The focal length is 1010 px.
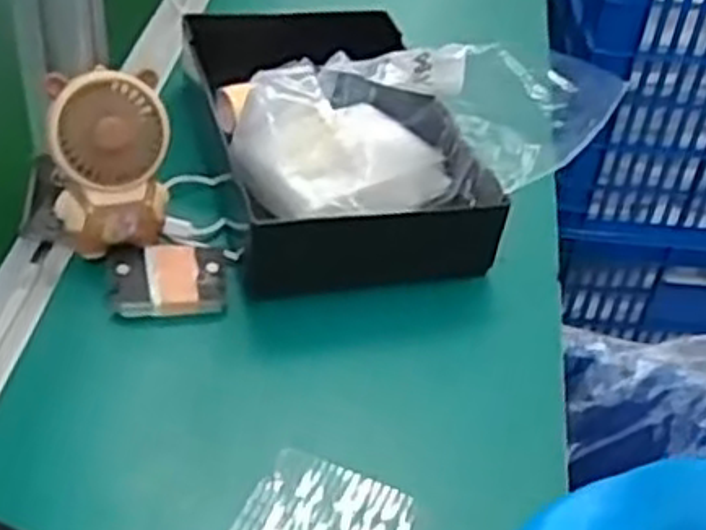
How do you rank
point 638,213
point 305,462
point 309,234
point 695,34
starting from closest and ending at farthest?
point 305,462, point 309,234, point 695,34, point 638,213

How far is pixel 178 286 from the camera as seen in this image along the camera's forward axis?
0.583 m

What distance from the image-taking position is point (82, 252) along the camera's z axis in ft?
1.955

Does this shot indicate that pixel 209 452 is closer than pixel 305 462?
No

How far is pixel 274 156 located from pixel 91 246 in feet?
0.397

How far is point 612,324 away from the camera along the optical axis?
1279 mm

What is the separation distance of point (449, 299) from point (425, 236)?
0.057 metres

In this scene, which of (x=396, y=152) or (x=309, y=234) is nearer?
(x=309, y=234)

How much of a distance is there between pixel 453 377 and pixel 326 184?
15.9cm

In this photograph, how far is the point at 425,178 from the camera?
63.6 cm

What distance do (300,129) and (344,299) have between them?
0.344ft

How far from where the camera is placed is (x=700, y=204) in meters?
1.134

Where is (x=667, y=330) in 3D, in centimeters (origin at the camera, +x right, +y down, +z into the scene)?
(39.2, 8.2, 126.3)

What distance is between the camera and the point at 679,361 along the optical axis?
0.775 metres

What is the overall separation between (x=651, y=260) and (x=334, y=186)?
0.700 meters

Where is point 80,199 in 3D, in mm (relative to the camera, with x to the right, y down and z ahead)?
(-156, -38, 578)

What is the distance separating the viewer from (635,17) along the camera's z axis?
985mm

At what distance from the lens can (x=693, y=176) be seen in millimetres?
1115

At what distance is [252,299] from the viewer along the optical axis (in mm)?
591

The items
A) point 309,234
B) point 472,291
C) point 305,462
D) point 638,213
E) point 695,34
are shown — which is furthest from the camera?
point 638,213

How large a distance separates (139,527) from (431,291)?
0.763ft

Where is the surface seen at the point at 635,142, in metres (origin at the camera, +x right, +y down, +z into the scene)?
(0.303, -0.132, 1.095)
